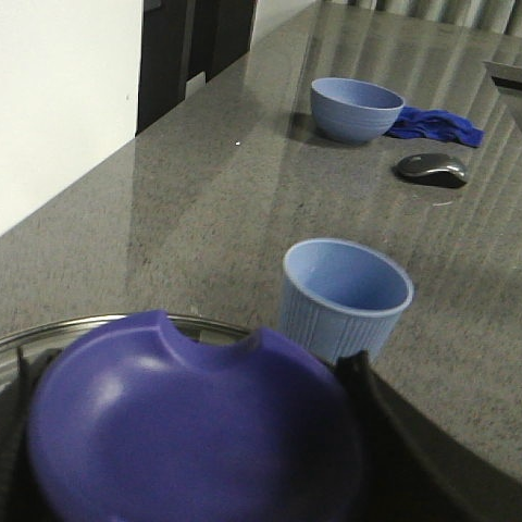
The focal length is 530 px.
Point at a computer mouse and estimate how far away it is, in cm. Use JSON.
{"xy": [431, 170], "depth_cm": 73.1}
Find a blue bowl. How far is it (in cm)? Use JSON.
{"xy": [357, 108], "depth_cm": 77.6}
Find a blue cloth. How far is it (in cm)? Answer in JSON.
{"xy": [438, 125], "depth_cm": 91.3}
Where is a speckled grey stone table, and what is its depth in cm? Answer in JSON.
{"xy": [214, 207], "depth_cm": 61.1}
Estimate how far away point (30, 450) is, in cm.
7.8
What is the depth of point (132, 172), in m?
0.65
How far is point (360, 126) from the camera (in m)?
0.80
